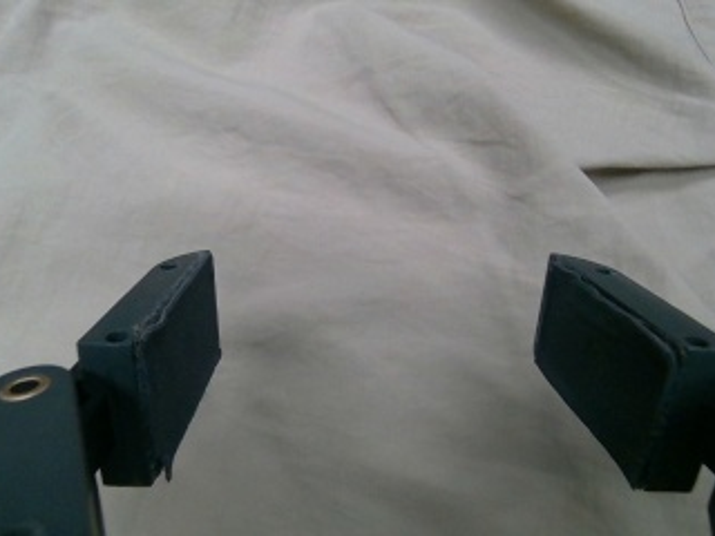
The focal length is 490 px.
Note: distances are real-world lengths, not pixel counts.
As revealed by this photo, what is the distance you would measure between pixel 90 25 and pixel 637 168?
0.205 m

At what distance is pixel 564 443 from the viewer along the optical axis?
4.37 inches

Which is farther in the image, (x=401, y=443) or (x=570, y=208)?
(x=570, y=208)

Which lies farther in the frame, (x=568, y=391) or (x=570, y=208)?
(x=570, y=208)

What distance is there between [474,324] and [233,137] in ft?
0.315

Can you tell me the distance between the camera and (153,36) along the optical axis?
0.182m

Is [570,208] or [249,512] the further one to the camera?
[570,208]

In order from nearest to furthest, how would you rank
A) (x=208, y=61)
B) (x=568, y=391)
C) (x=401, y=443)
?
1. (x=568, y=391)
2. (x=401, y=443)
3. (x=208, y=61)

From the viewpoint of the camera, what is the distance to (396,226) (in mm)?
140

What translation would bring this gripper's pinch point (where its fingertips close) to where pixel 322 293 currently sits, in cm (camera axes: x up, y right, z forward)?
(0.0, -1.3, 1.6)

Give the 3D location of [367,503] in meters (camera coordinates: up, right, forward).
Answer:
(-0.050, 0.002, 0.103)

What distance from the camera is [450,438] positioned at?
11.0 cm

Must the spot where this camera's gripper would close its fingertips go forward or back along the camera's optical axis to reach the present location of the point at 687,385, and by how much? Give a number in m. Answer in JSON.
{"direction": "back", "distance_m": 0.046}

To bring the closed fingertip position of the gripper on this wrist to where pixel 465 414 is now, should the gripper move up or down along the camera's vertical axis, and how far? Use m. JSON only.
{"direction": "down", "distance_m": 0.027}

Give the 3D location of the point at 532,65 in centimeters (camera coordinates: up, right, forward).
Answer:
(7.3, 6.4, 17.8)

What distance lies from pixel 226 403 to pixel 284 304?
2.9 cm

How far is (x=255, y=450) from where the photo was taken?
0.108 meters

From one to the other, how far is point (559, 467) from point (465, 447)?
21mm

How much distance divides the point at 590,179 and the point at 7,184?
18.0 cm

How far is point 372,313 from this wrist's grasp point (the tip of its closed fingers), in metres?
0.014

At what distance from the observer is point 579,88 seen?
6.80 inches

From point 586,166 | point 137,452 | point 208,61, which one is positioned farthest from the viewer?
point 208,61

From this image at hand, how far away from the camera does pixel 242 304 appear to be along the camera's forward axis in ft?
0.414

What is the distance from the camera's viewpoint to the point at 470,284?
0.131 meters

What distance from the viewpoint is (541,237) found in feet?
0.458

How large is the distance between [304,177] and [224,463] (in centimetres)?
8.4

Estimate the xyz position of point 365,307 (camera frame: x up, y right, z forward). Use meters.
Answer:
(-0.010, 0.002, 0.127)
